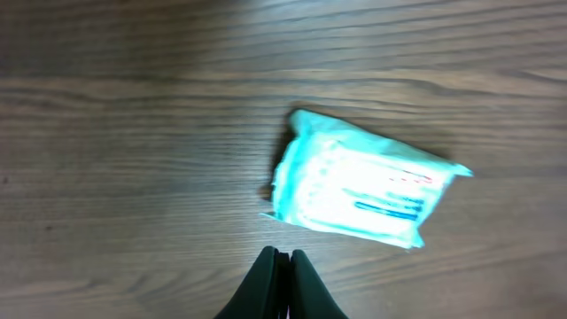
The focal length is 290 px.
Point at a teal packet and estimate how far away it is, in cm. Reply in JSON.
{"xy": [361, 184], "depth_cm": 17.6}
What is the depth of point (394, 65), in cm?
16.2
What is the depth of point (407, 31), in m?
0.15
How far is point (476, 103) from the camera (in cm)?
18.1
